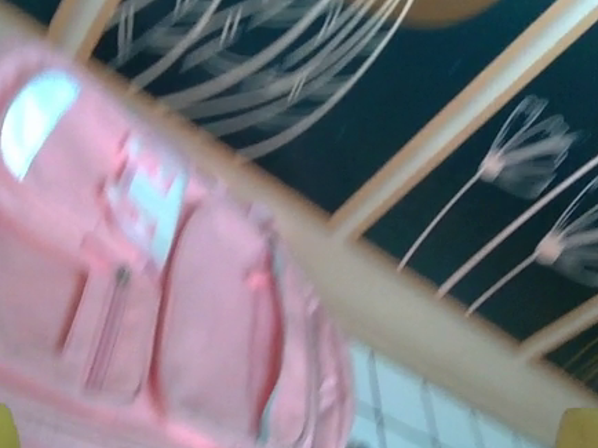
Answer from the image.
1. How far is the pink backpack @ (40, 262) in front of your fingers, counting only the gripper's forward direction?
24cm
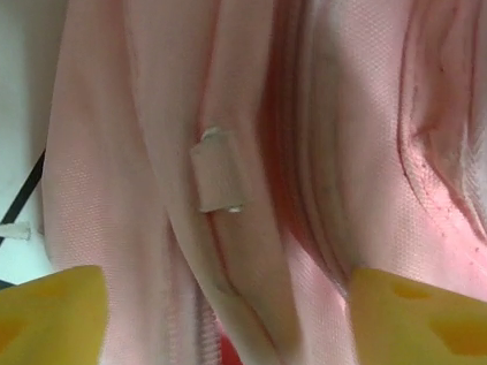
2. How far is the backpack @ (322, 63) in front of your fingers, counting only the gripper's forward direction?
2cm
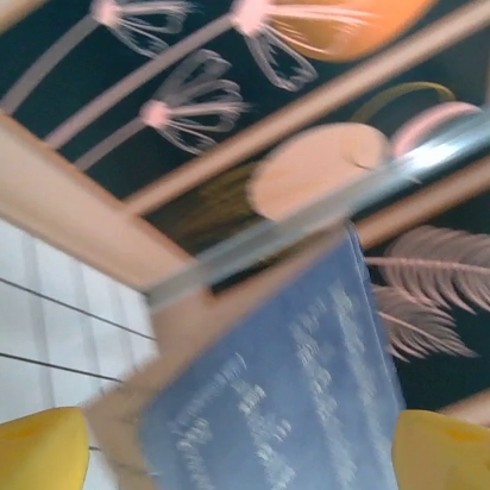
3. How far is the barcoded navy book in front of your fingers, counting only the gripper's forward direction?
4cm
